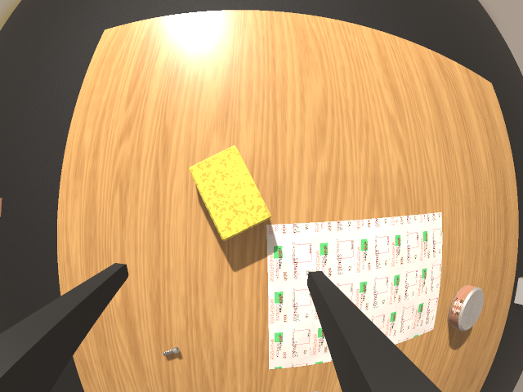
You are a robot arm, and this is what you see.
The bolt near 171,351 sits 25 centimetres from the camera.
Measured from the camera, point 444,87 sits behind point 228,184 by 8 centimetres.
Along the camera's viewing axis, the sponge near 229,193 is 26 centimetres out.
